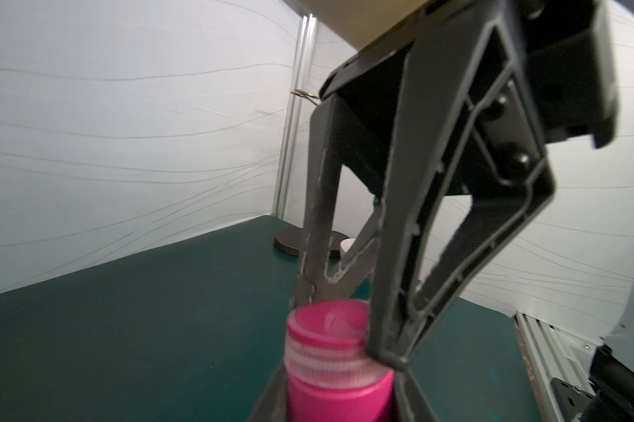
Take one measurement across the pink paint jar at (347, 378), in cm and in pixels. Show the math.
Actual size ~ 3.2 cm
Edge pixels: (287, 378), (394, 378)
Apparent size = 394 - 287 = 107 px
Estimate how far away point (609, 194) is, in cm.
53.4
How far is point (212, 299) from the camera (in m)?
0.425
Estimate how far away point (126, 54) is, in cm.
38.4
